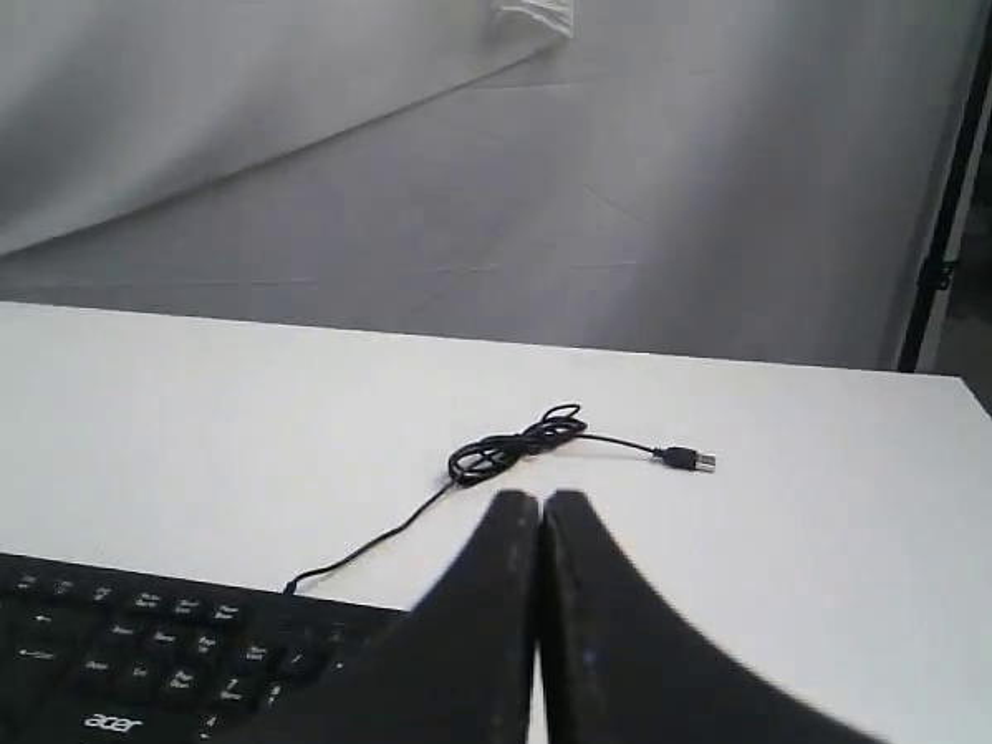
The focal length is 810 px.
### Sideways move to line up with the keyboard at (126, 668), please. (in m)
Left by 0.161 m.

### find the forward offset of the keyboard at (126, 668) from the fingertips along the approach axis
(in m)
0.168 m.

